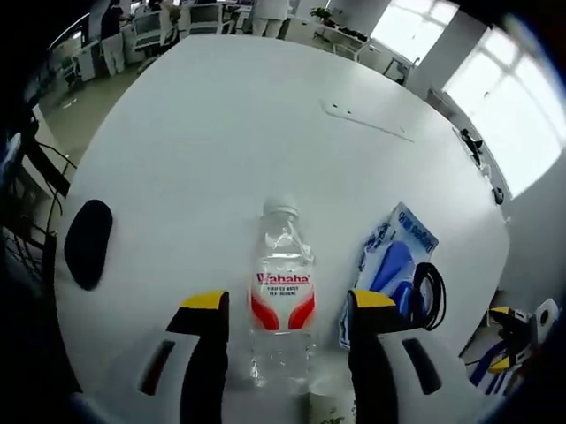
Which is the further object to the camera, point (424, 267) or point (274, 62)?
point (274, 62)

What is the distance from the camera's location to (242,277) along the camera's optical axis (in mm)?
164

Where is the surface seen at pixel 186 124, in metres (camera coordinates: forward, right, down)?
(0.223, -0.152, -0.127)

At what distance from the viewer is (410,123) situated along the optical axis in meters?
0.474

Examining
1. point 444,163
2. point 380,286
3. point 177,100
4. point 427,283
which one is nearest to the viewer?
point 380,286

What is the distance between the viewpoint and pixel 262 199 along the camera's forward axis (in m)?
0.205

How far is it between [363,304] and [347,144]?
10.70 inches

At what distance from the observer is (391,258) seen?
0.206m

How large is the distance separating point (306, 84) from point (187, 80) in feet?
0.882

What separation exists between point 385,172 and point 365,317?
0.928ft

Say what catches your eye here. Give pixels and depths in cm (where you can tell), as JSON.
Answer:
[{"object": "broad bare white table", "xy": [230, 124], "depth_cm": 24.3}, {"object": "paper cup", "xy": [334, 408]}, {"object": "blue packet", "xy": [393, 265], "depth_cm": 20.3}, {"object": "water bottle", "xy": [283, 305]}]

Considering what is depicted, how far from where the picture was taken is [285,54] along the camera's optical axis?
451 mm

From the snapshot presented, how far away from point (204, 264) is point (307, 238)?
0.360 feet

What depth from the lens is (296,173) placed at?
23.4 centimetres

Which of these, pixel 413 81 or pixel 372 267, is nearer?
pixel 372 267

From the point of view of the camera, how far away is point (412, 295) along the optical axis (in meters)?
0.168

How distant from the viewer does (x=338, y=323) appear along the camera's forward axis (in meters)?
0.167

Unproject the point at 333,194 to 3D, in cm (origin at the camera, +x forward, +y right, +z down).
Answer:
(23.6, 5.8, -2.0)
